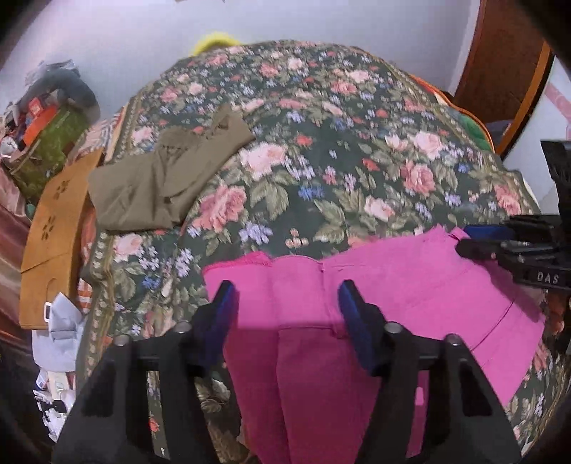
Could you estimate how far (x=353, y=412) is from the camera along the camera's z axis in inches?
2.99

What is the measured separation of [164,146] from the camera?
0.33 m

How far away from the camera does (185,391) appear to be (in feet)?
0.15

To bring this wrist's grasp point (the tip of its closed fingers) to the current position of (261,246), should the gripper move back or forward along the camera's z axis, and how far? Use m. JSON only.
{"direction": "forward", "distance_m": 0.050}

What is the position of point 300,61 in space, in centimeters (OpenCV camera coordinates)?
(3.7, -43.6, 44.3)

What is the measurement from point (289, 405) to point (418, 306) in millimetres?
96

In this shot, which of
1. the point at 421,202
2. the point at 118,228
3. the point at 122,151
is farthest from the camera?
the point at 122,151

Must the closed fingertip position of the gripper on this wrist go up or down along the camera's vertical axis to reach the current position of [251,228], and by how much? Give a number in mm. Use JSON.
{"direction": "up", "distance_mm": 36}

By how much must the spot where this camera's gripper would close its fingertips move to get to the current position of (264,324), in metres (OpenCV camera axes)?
(-0.011, 0.016, -0.019)

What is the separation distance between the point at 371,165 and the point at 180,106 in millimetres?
444

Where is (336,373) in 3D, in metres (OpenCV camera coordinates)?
(0.024, 0.068, 0.087)

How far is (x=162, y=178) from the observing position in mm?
320

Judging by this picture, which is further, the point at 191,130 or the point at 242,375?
the point at 191,130

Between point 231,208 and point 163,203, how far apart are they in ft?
0.53

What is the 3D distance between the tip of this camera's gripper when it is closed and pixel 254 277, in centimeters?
2.0

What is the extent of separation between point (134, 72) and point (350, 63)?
1.29 metres

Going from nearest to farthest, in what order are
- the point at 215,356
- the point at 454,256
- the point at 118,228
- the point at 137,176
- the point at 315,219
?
1. the point at 215,356
2. the point at 454,256
3. the point at 315,219
4. the point at 118,228
5. the point at 137,176

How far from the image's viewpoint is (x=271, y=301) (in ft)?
0.39

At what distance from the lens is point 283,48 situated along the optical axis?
0.47 m

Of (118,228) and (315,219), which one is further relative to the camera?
(118,228)

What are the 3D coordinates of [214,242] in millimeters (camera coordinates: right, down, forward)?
(-65, 11, 193)

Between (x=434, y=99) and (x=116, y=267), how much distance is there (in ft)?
2.21

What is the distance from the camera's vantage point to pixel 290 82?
0.44m

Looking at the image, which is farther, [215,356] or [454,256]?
[454,256]

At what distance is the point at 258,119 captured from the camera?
0.953ft

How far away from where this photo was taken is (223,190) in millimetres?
232

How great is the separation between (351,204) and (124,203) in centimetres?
31.9
